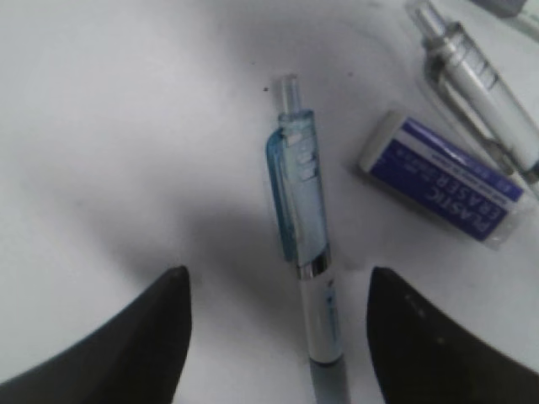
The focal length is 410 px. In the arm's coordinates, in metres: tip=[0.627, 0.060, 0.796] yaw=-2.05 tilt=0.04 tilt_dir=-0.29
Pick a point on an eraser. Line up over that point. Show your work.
Eraser: at (441, 177)
Spot straight below the gripper: (277, 259)
Offset right in the picture ≈ 0.049 m
Offset up in the picture ≈ 0.032 m
Picture right, in the arm's axes = (cos(yaw), sin(yaw)) = (cos(-2.05), sin(-2.05)) = (-0.461, -0.887)
Picture up, in the arm's axes = (-sin(yaw), cos(yaw)) = (0.887, -0.461)
Move = offset right × picture right + offset up × picture up = 0.049 × (-0.461, -0.887) + 0.032 × (0.887, -0.461) = (0.006, -0.058) m
Target = tip + move = (0.627, 0.060) + (0.006, -0.058) = (0.633, 0.002) m
Distance to move = √(0.006² + (-0.058)²) = 0.058 m
Lined up to begin with (within 0.02 m)? 0.058 ≥ 0.02, so no
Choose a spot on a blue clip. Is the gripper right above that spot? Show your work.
Blue clip: at (279, 187)
Spot straight below the gripper: (277, 259)
Offset right in the picture ≈ 0.000 m
Offset up in the picture ≈ 0.027 m
Picture right, in the arm's axes = (cos(yaw), sin(yaw)) = (cos(-2.05), sin(-2.05)) = (-0.461, -0.887)
Picture up, in the arm's axes = (-sin(yaw), cos(yaw)) = (0.887, -0.461)
Move = offset right × picture right + offset up × picture up = 0.000 × (-0.461, -0.887) + 0.027 × (0.887, -0.461) = (0.024, -0.012) m
Target = tip + move = (0.627, 0.060) + (0.024, -0.012) = (0.651, 0.048) m
Distance to move = √(0.024² + (-0.012)²) = 0.027 m
Lined up (within 0.02 m)? 0.027 ≥ 0.02, so no
